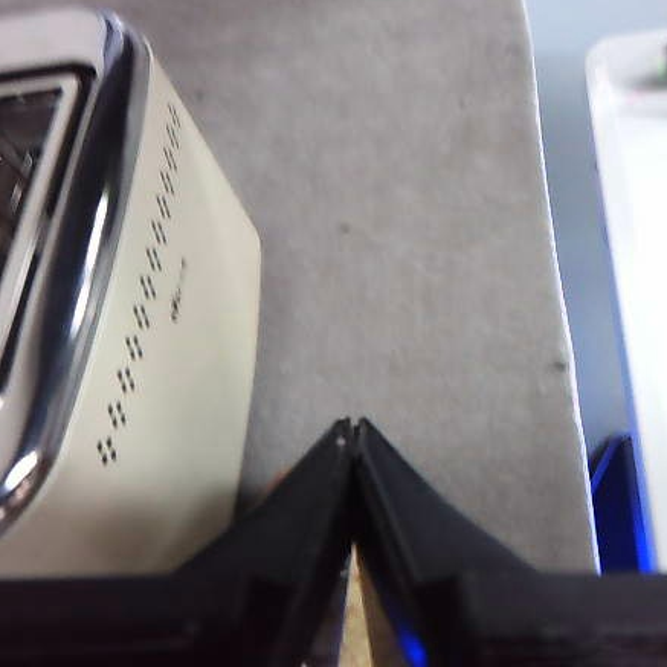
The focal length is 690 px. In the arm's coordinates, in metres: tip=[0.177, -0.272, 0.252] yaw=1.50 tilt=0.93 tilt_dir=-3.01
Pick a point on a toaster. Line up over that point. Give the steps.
Toaster: at (57, 240)
Spot straight below the gripper: (489, 626)
Error right in the picture ≈ -0.123 m
Error up in the picture ≈ 0.111 m
Picture right, in the arm's axes = (cos(yaw), sin(yaw)) = (cos(1.50), sin(1.50)) = (0.071, 0.997)
Picture up, in the arm's axes = (-sin(yaw), cos(yaw)) = (-0.997, 0.071)
Move = error right × picture right + error up × picture up = -0.123 × (0.071, 0.997) + 0.111 × (-0.997, 0.071) = (-0.119, -0.115) m
New position = tip + move = (0.177, -0.272) + (-0.119, -0.115) = (0.058, -0.387) m
Distance to move = √((-0.119)² + (-0.115)²) = 0.165 m
Lined up before the move (within 0.02 m)? 0.165 ≥ 0.02, so no
